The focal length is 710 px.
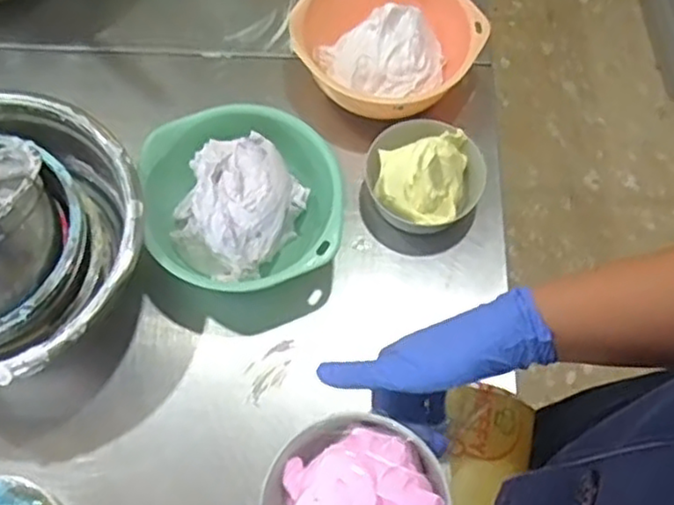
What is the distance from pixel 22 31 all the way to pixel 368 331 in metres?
0.54

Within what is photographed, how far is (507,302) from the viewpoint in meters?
0.44

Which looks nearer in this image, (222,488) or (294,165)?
(222,488)

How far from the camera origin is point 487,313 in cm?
44.7

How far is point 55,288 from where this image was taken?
1.891 ft

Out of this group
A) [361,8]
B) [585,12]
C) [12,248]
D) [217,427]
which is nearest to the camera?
[12,248]

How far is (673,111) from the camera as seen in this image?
1.63 metres

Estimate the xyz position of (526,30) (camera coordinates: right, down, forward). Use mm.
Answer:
(457, -536, 1704)

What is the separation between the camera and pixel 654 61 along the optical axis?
1.70 m

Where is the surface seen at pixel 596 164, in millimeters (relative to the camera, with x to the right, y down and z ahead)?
(581, -198, 1584)

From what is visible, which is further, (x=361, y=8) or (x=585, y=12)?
(x=585, y=12)

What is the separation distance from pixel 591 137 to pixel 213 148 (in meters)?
1.20

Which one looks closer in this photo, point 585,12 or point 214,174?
point 214,174

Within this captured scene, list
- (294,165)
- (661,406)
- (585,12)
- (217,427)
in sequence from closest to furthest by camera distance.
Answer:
(661,406), (217,427), (294,165), (585,12)

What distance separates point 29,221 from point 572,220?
1202 millimetres

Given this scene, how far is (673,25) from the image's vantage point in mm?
1610

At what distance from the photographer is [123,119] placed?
32.44 inches

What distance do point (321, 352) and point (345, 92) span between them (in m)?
0.26

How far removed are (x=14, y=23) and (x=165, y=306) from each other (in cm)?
41.2

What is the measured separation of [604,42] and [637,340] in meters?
1.51

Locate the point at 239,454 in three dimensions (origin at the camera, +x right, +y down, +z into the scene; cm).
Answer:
(-8.6, 17.8, 62.3)

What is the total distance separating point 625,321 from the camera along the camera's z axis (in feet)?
1.39

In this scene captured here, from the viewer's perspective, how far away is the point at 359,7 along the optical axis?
782mm
